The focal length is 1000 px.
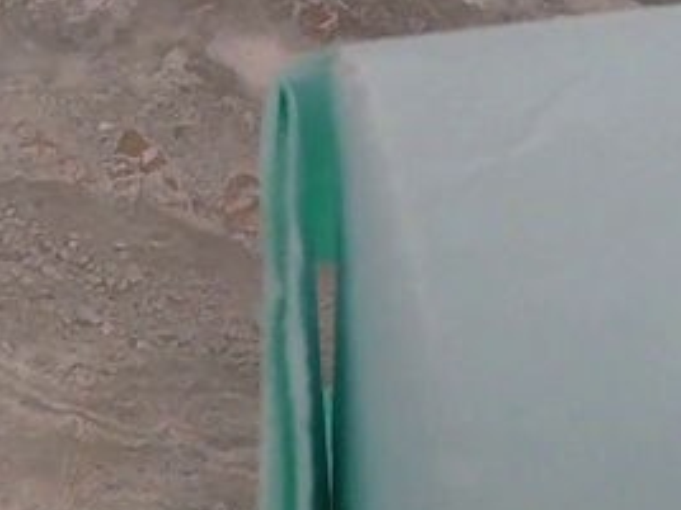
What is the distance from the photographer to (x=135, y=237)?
0.190m

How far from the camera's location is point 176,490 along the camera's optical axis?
18.5 cm

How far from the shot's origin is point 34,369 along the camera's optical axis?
0.600 feet

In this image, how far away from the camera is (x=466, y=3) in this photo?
20.9 centimetres

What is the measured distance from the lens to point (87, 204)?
0.620 ft

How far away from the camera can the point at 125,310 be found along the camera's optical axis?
18.7cm

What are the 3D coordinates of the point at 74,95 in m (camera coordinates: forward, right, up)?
(0.191, -0.051, 0.031)

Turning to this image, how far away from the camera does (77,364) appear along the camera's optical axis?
0.605 feet

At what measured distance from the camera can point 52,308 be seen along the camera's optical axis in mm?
185

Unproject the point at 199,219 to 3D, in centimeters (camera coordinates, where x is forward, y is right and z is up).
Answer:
(19.2, -2.7, 0.7)

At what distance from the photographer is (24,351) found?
0.600 feet

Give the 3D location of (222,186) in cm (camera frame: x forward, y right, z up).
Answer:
(19.4, -2.3, 1.3)
